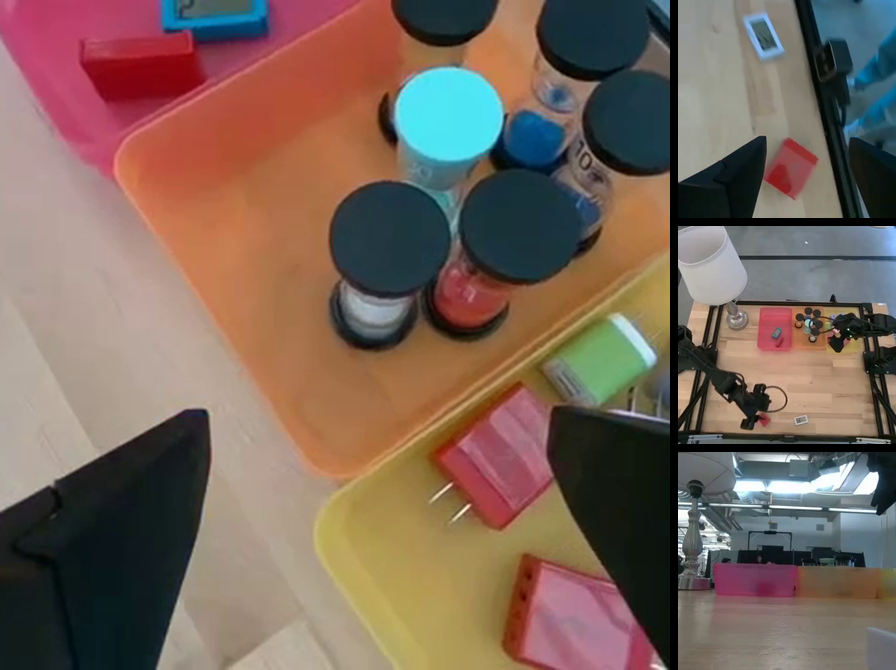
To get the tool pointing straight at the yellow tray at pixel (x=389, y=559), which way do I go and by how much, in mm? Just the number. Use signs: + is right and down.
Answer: (18, 151)
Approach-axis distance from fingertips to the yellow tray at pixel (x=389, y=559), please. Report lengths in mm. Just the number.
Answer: 142
